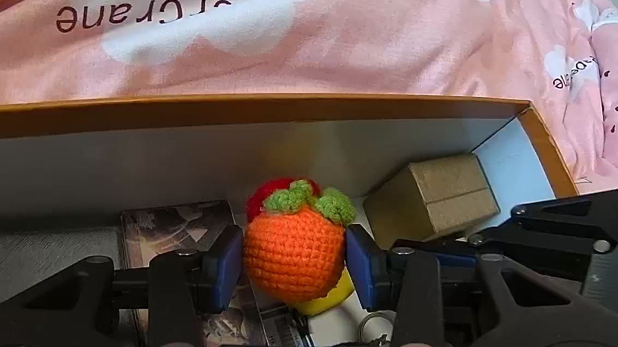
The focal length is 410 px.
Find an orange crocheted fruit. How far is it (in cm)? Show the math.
Pixel: (292, 254)
Endpoints: (294, 213), (294, 303)
Size in pixels = 303 − 213 = 90 px
Real size ≈ 3.3 cm
Distance from the camera = focal length × real size / size in pixels = 410 × 3.3 / 90 = 15.0 cm
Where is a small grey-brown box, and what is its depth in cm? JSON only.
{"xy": [443, 195], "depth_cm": 22.7}
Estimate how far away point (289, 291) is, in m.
0.138
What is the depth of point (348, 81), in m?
0.284
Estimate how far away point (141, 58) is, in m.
0.231
